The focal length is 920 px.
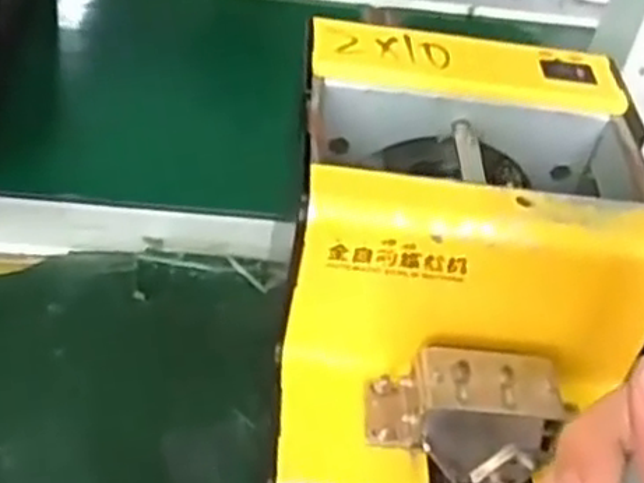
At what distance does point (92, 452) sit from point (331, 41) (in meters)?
0.19

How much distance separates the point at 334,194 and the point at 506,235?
0.05 metres

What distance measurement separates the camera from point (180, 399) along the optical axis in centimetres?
39.7

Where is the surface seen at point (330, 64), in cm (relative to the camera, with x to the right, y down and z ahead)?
(0.3, -6.6, 34.5)

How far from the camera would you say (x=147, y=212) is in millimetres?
490

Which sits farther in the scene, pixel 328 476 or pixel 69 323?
pixel 69 323

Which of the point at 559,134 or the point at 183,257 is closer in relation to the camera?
the point at 559,134

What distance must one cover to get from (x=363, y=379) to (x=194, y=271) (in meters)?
0.17

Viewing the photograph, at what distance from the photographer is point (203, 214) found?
496mm

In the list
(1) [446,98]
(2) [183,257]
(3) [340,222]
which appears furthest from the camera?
(2) [183,257]

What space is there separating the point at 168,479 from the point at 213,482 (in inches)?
0.70

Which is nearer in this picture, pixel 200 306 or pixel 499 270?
pixel 499 270

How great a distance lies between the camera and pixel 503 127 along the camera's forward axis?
358 mm

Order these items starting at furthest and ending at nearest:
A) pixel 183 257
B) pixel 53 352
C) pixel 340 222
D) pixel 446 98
pixel 183 257 > pixel 53 352 > pixel 446 98 > pixel 340 222

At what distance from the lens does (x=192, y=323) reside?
432 millimetres

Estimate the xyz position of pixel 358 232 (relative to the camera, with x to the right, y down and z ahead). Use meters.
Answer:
(0.011, -0.003, 0.285)

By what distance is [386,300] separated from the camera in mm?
307

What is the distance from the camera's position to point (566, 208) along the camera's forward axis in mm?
295

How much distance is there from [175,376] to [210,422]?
2.7 cm

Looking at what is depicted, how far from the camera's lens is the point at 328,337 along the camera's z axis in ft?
1.03

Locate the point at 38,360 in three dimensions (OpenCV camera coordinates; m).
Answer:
(-0.125, 0.053, 0.404)

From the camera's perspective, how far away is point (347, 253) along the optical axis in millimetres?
290

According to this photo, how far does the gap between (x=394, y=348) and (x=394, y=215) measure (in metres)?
0.06
